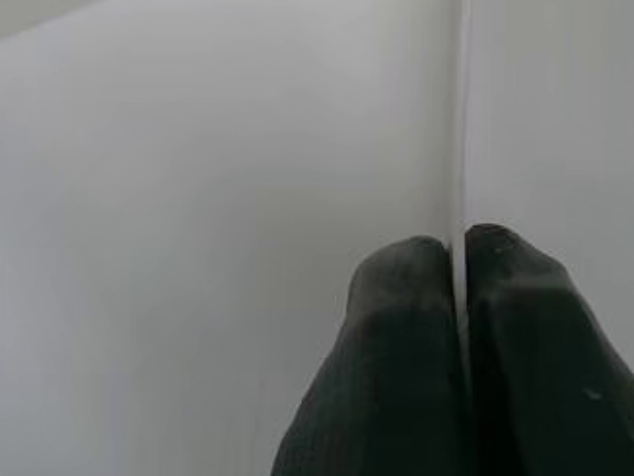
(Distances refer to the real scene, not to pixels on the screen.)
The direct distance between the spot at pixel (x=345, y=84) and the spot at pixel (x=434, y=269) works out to 6.6 cm.
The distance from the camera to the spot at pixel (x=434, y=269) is 8.3 cm.
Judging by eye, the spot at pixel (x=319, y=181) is 13.5 cm from the camera.
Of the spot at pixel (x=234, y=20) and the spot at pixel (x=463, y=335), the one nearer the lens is the spot at pixel (x=463, y=335).
